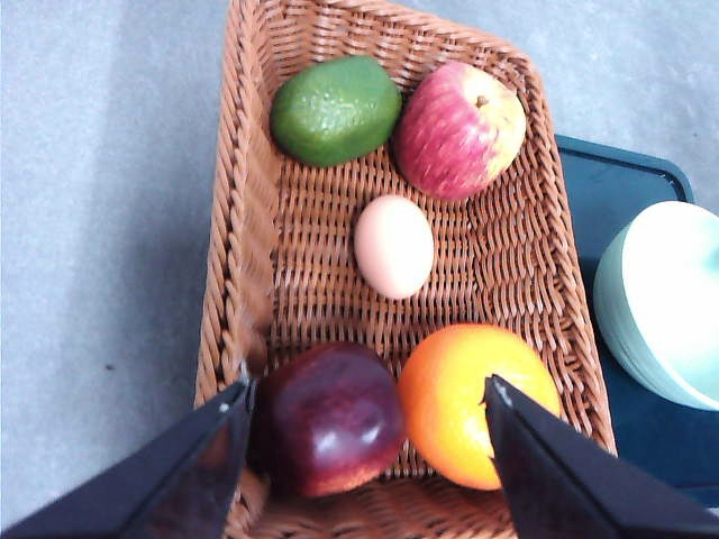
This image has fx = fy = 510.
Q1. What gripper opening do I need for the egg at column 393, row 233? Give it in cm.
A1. 4.3 cm wide.

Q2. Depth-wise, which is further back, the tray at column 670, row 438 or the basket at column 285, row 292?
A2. It would be the tray.

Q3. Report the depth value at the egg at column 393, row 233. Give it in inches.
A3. Roughly 10.6 in from the viewpoint.

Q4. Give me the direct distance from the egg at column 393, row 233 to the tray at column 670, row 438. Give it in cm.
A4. I'd say 24.6 cm.

